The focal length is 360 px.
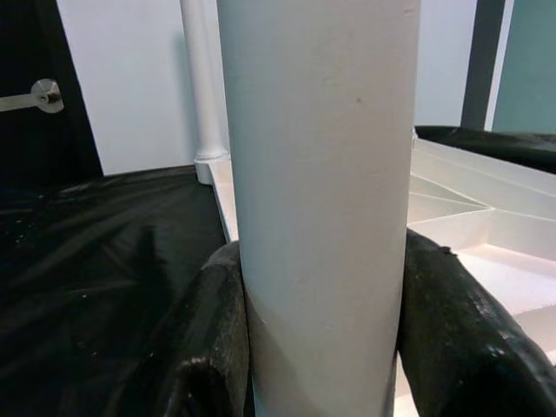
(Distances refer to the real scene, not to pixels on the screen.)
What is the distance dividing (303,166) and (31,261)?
0.335 metres

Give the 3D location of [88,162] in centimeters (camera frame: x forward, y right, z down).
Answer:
(60.9, -34.1, -8.1)

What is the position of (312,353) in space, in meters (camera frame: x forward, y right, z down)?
(0.073, 0.006, 0.030)

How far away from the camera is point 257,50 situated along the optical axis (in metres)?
0.064

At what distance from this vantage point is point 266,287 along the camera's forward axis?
0.074 metres

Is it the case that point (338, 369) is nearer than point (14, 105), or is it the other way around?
point (338, 369)

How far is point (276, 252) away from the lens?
7.0 cm

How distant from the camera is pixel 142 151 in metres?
0.619

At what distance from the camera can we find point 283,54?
0.201ft

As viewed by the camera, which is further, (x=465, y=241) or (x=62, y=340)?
(x=465, y=241)

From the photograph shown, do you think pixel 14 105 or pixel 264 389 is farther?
pixel 14 105

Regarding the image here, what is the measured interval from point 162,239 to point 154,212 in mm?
82

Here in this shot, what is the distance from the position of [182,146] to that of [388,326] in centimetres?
60.7

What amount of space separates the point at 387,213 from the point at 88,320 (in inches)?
9.17

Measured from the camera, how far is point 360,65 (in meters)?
0.060

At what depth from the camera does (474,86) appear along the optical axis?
78.3 centimetres

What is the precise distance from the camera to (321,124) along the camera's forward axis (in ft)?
0.204

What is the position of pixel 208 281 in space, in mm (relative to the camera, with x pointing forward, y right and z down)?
(73, -16, 15)

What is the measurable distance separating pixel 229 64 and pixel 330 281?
0.047 meters

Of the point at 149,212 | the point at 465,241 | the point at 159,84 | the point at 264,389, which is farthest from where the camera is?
the point at 159,84

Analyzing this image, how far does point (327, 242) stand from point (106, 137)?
2.074ft

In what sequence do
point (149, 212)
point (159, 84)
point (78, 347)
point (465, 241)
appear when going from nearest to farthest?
point (78, 347) < point (465, 241) < point (149, 212) < point (159, 84)

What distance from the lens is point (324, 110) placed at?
0.202ft
